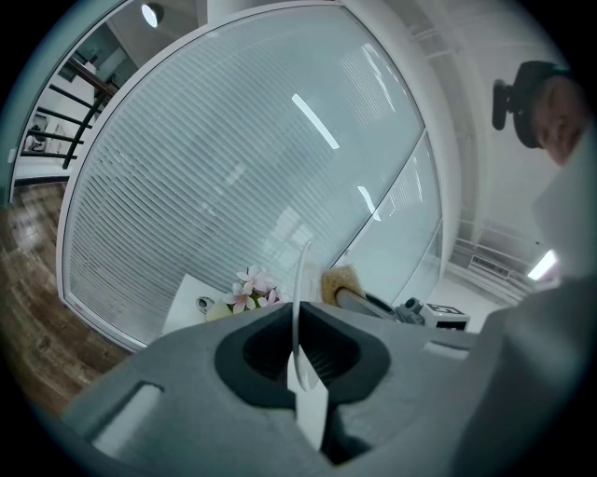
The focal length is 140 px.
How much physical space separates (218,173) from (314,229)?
1.325 feet

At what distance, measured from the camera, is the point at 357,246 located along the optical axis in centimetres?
69.2

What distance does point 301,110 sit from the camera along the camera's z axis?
1.321 ft

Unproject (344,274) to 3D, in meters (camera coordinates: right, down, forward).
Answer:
(0.066, 0.056, 0.193)

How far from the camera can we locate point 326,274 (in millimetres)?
202

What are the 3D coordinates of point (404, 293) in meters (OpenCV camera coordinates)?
(1.154, 0.625, 1.260)

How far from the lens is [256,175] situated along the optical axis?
0.427 m

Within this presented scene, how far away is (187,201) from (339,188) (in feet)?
1.831

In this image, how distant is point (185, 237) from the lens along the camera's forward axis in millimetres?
389

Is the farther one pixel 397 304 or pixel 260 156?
pixel 397 304

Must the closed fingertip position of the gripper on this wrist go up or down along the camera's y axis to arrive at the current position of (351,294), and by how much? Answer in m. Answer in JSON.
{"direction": "down", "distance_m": 0.026}

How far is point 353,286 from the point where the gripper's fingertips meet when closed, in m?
0.104

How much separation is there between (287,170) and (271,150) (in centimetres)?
8.5

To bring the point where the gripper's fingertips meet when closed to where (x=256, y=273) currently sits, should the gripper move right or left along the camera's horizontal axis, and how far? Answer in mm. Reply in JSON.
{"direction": "left", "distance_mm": 108}

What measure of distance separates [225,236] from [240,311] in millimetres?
277

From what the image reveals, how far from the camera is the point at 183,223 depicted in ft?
1.231

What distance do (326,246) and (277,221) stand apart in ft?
0.830

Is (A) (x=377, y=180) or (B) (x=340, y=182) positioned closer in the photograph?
(B) (x=340, y=182)

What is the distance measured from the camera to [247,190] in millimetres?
430

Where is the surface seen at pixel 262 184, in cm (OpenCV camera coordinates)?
(-11.9, -16.9, 44.4)

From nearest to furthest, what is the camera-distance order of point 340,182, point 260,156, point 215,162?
point 215,162, point 260,156, point 340,182

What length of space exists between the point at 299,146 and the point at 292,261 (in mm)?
442

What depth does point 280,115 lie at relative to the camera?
38.6cm

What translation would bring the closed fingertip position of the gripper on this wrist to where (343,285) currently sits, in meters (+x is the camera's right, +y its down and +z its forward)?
(0.057, 0.018, 0.080)

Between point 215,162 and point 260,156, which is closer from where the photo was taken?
point 215,162

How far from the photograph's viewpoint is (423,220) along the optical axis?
986 mm

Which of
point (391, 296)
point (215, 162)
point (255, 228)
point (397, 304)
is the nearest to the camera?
point (215, 162)
